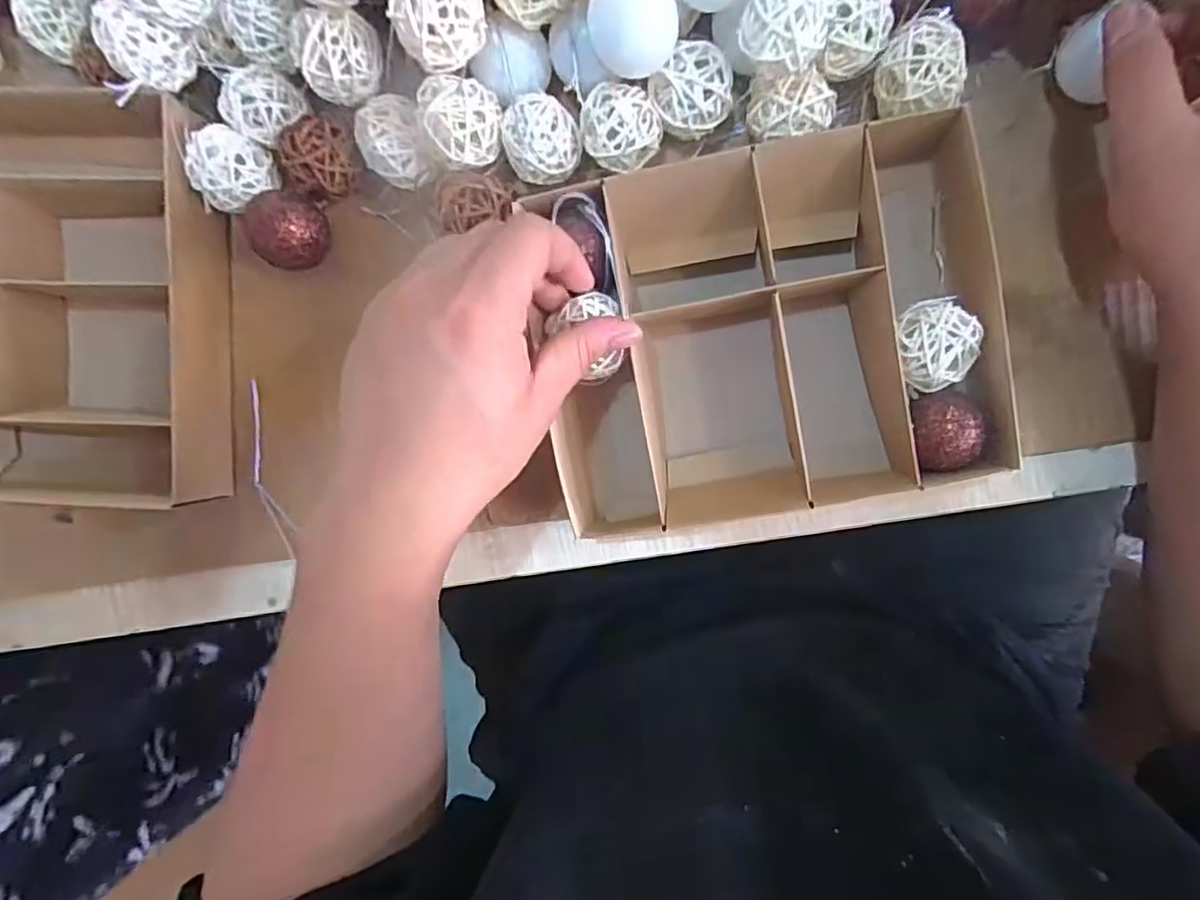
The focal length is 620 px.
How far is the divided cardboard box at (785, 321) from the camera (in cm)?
30.9
